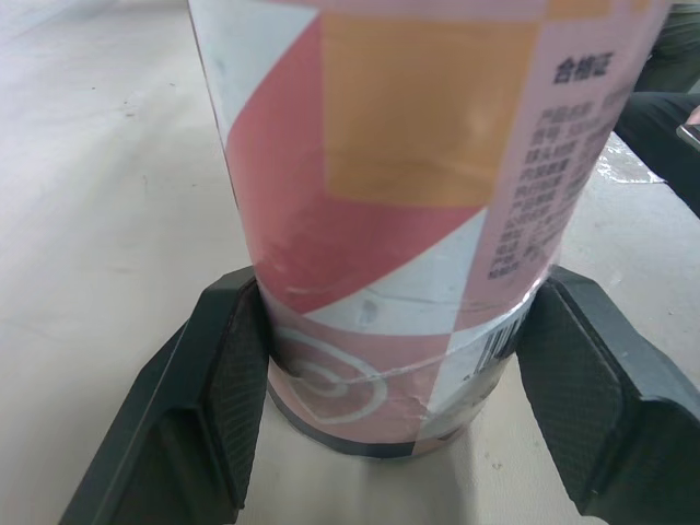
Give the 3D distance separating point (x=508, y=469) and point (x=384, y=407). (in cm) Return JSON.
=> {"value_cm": 3.8}
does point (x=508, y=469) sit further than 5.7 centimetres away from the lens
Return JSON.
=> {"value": true}
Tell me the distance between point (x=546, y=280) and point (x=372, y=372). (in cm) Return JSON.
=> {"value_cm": 3.4}
